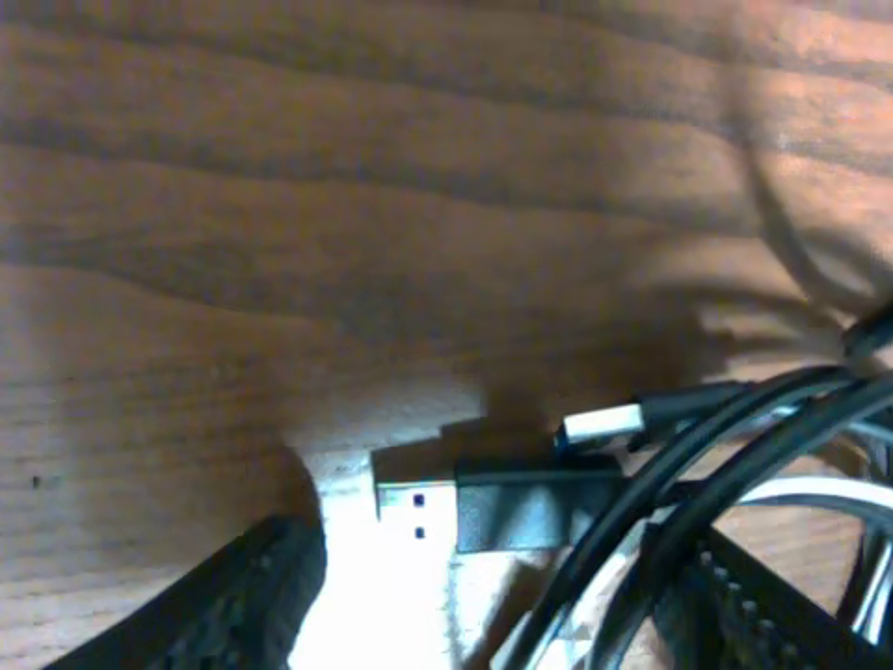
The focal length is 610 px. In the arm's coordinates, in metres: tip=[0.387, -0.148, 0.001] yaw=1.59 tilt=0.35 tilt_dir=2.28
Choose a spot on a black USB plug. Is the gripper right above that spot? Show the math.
Black USB plug: at (415, 507)
Where the gripper would land: (478, 549)
Offset right in the image ≈ -0.009 m
Offset up in the image ≈ 0.005 m
Image right, in the arm's axes = (cos(yaw), sin(yaw)) = (cos(1.59), sin(1.59)) = (-0.019, 1.000)
Image up, in the arm's axes = (-sin(yaw), cos(yaw)) = (-1.000, -0.019)
Move = offset right × image right + offset up × image up = -0.009 × (-0.019, 1.000) + 0.005 × (-1.000, -0.019) = (-0.005, -0.009) m
New position = tip + move = (0.387, -0.148) + (-0.005, -0.009) = (0.382, -0.157) m
Length of the move = √((-0.005)² + (-0.009)²) = 0.010 m
Lined up (within 0.02 m)? 0.010 < 0.02, so yes
